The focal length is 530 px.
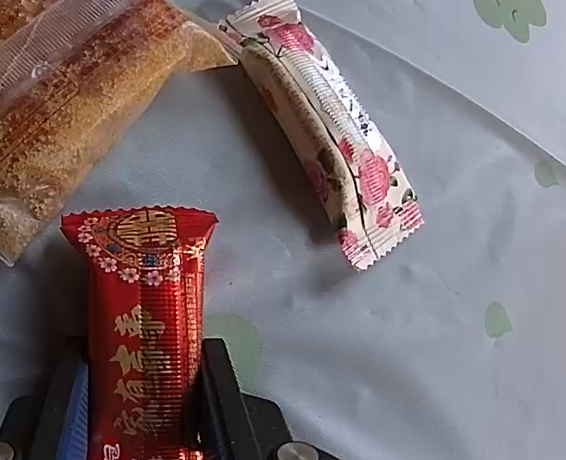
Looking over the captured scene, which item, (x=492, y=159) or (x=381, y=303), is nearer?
(x=381, y=303)

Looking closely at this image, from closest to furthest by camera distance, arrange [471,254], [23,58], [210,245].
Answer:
1. [23,58]
2. [210,245]
3. [471,254]

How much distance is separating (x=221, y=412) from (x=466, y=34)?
6.82 inches

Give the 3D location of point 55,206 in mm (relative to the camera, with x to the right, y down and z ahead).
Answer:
(-53, -5, 116)

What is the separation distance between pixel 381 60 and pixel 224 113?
6.3 cm

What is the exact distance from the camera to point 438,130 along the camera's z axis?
173 mm

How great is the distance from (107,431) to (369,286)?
80mm

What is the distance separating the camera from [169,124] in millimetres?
140

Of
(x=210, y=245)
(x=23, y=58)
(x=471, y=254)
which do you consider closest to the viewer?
(x=23, y=58)

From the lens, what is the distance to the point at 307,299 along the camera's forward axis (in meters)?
0.140

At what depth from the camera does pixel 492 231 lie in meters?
0.170

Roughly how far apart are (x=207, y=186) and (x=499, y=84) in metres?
0.128

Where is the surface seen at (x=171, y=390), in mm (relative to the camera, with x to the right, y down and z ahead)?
(-22, 34, 107)

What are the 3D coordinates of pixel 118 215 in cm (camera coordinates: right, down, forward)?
(-3.7, -0.3, 11.5)

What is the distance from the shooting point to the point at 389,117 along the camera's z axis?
16.7cm

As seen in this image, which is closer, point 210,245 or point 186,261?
point 186,261

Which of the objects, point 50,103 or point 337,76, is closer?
point 50,103

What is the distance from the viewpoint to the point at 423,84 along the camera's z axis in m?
0.178

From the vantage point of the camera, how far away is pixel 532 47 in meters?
0.210

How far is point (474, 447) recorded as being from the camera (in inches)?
5.72

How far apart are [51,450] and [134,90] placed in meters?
0.083

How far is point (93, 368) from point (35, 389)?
0.019 m

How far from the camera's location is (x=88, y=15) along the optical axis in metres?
0.117
